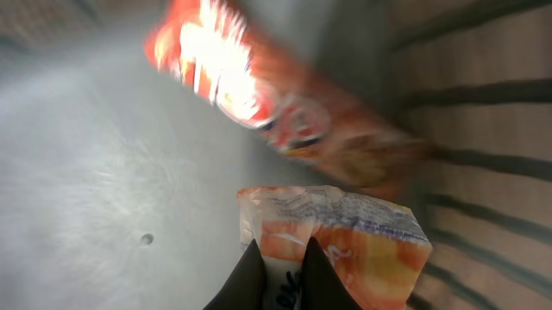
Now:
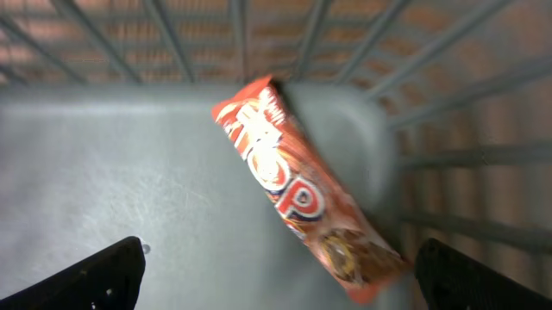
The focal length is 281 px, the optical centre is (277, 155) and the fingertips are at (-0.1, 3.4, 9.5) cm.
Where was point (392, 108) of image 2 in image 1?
out of view
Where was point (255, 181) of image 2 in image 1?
[235, 121]
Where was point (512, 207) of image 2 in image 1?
out of view
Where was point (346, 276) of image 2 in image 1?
[369, 183]
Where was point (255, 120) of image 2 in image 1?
[207, 42]
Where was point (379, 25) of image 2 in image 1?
out of view
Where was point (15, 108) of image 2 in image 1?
out of view
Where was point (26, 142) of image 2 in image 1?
out of view
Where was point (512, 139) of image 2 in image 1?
out of view
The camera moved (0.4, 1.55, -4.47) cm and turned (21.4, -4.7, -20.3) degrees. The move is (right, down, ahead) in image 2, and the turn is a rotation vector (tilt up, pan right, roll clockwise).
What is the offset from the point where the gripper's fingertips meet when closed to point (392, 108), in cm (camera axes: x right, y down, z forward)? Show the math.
In image 1: out of view, so can't triangulate
Estimated depth ≈ 19.6 cm
Right of the camera = (x − centre x) × depth / focal length = (392 − 277) × 19.6 / 281 = 8.0 cm
Down from the camera = (y − centre y) × depth / focal length = (108 − 155) × 19.6 / 281 = -3.3 cm
From the fingertips = (right, down, depth) − fingertips = (8.0, -3.3, 19.6) − (-0.1, 3.4, 9.5) = (8.1, -6.7, 10.1) cm
Between the fingers? no
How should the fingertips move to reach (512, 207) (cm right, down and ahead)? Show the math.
In image 1: out of view, so can't triangulate
Estimated depth ≈ 12.1 cm
Right of the camera ≈ 10.3 cm
Down from the camera ≈ 2.3 cm
From the fingertips = (right, down, depth) − fingertips = (10.3, 2.3, 12.1) − (-0.1, 3.4, 9.5) = (10.4, -1.1, 2.6) cm
Between the fingers? no
